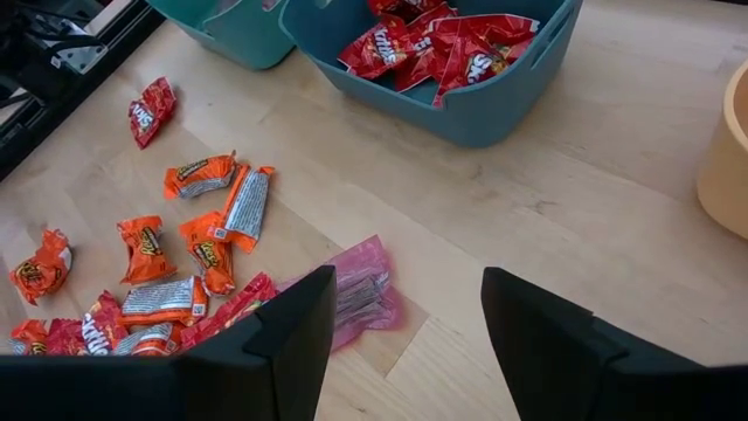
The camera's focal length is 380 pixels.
### Would the NumPy slice img[:, :img.shape[1] // 2] include the orange candy seen at (208, 252)?
Yes

### Which side edge, right or left, would the red sweet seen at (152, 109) leave the frame through if it took the shortest horizontal path out?
Left

### If the packet seen at (40, 274) is pushed straight away from the orange candy seen at (208, 252), which way does the packet seen at (40, 274) slide in the image, left or right?
Left

### If you pull the red sweet toward the centre of the photo, on which side of it are you, right or left?
Right

